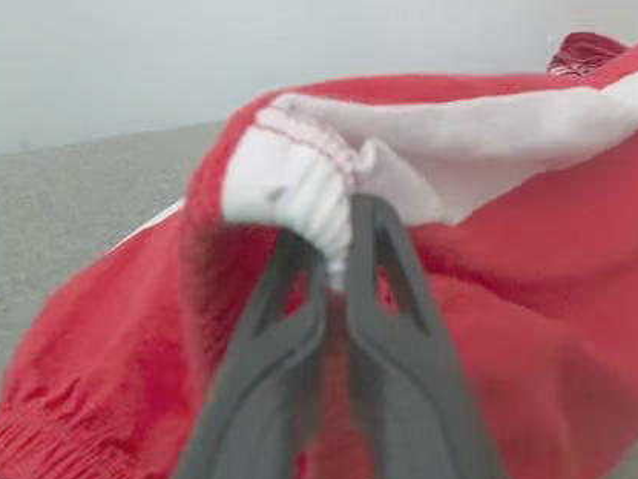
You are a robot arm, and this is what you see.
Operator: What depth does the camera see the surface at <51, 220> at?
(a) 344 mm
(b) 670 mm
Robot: a
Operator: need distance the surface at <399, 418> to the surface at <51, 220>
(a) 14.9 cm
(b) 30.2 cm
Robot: b
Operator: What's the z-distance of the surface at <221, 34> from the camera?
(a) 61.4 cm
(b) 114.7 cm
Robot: a
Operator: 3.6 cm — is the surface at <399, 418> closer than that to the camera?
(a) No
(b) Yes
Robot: a
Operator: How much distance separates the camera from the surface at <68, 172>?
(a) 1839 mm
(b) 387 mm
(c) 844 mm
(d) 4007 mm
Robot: b
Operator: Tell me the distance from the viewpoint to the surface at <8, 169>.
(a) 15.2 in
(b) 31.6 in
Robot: a
